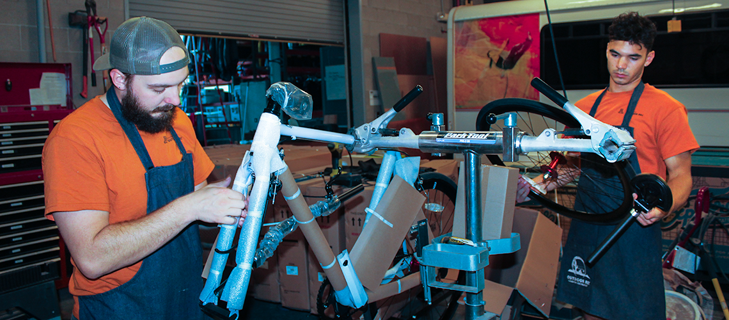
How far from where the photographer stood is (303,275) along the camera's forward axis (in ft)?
10.2

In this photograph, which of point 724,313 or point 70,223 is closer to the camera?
point 70,223

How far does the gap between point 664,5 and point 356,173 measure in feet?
10.0

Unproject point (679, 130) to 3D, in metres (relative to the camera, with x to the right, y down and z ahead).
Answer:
(1.25, -0.12, 1.88)

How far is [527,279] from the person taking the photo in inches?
104

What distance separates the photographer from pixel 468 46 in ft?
16.9

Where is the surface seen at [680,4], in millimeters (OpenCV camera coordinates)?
(2626, -1296, 3951)

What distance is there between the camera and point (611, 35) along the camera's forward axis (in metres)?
2.10

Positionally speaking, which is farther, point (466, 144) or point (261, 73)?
point (261, 73)

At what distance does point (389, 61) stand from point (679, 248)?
3.89 meters

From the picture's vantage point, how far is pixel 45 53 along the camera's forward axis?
3217 millimetres

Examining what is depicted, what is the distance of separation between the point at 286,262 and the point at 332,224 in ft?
1.46

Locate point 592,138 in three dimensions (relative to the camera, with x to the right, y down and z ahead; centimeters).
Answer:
(53, -5, 111)

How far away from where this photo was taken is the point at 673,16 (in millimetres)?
3996

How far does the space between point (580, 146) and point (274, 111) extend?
2.57 ft

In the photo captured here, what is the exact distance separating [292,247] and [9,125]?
189cm

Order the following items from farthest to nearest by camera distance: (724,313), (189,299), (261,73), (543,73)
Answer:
(261,73) → (543,73) → (724,313) → (189,299)

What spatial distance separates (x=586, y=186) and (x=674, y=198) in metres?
0.36

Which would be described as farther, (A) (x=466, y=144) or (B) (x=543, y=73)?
(B) (x=543, y=73)

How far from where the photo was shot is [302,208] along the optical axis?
1.51 metres

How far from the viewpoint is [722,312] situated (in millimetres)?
3053

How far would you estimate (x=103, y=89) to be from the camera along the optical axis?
352cm

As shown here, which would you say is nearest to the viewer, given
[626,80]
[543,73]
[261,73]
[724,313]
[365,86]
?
[626,80]
